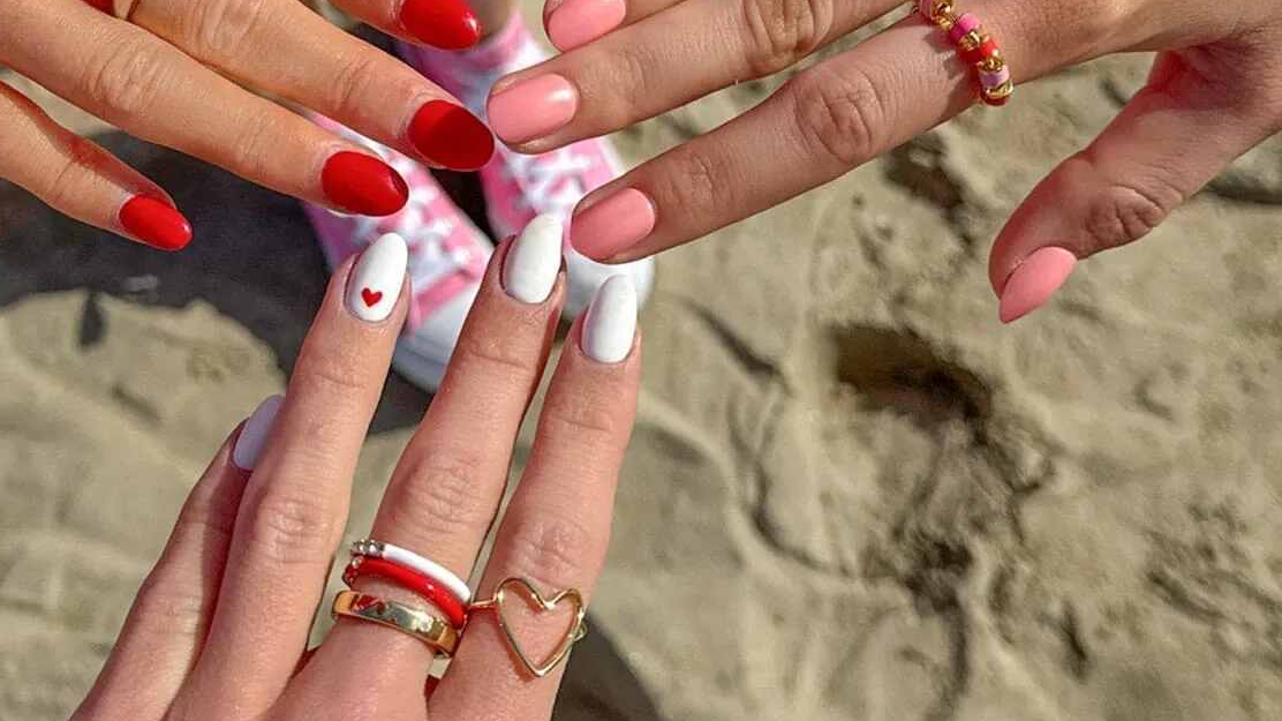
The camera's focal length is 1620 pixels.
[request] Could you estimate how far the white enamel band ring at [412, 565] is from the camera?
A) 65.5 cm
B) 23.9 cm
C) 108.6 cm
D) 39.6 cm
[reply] B
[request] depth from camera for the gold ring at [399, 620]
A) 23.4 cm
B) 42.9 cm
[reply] A
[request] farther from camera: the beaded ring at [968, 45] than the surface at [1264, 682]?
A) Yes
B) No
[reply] B
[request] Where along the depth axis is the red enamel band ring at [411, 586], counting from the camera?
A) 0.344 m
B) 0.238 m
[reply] B
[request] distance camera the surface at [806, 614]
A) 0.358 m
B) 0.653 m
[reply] A
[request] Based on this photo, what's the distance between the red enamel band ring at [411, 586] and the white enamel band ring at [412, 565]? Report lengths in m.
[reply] 0.003 m
